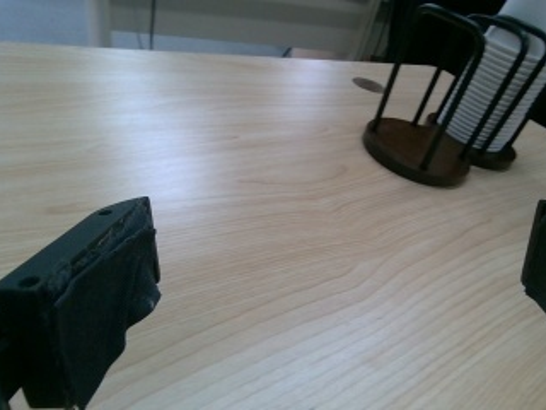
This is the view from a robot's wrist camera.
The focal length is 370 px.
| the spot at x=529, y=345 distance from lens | 20.1 centimeters |
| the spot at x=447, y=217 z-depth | 28.6 centimeters |
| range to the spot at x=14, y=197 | 21.3 centimeters |
